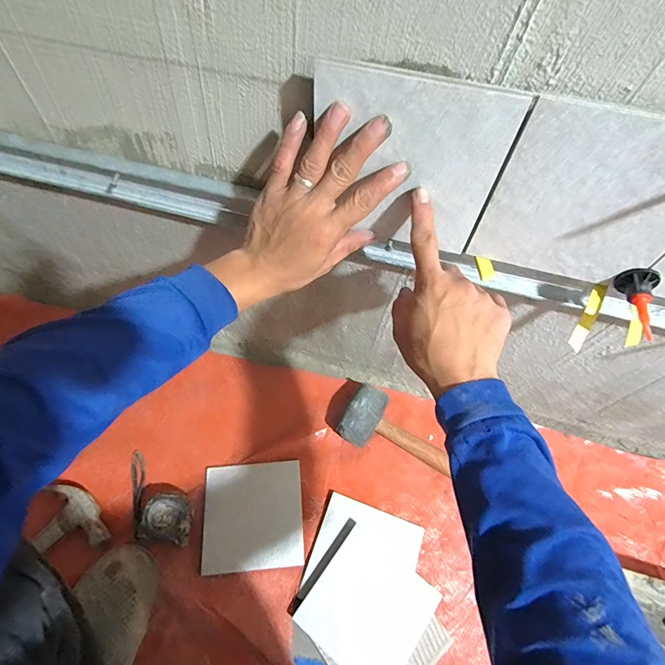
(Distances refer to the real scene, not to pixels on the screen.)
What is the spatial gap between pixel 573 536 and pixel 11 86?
0.62m

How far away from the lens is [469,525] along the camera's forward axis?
26.5 centimetres

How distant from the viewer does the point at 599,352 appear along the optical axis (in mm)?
488

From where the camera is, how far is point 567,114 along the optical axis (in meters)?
0.25

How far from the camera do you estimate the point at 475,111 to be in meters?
0.27

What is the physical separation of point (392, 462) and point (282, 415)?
201 millimetres

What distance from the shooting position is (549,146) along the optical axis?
0.901 feet

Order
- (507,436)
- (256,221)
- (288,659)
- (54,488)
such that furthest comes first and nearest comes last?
(54,488) > (288,659) > (256,221) > (507,436)

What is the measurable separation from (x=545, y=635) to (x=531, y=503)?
66 millimetres

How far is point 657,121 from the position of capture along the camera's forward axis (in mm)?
245

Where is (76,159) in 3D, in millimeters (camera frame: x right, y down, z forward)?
(-290, -197, 443)

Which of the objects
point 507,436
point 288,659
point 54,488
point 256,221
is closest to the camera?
point 507,436

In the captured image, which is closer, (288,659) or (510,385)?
(288,659)

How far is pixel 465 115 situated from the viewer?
0.893ft

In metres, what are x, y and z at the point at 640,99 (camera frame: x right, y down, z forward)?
(0.202, -0.152, 0.256)

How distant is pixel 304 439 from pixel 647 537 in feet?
1.83

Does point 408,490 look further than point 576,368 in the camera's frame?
Yes

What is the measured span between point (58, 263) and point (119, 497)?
1.384ft

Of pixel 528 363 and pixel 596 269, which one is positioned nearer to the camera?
pixel 596 269

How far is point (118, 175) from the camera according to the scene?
1.418ft

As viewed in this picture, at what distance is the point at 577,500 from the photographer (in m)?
0.65

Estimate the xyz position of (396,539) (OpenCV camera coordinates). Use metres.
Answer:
(0.097, 0.314, 0.592)

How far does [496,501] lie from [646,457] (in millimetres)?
598
